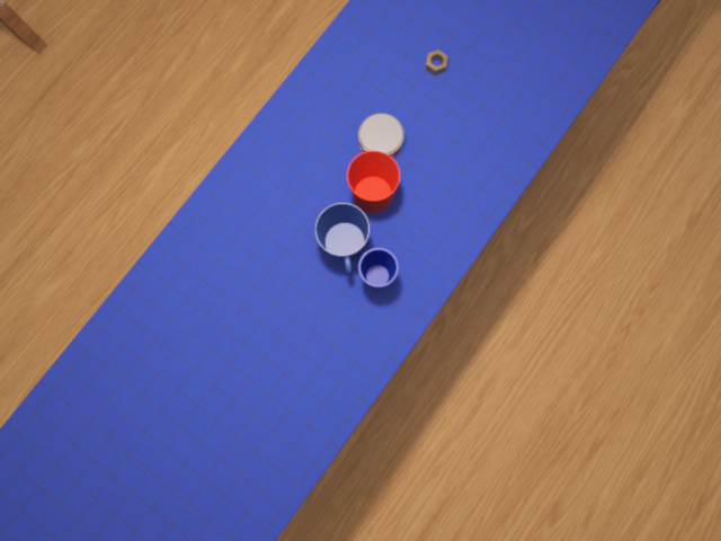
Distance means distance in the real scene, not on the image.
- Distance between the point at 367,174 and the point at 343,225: 107mm
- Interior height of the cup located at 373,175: 102mm
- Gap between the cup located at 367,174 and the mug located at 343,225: 16mm
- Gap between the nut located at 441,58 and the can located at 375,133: 128mm
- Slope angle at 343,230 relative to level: 1 degree
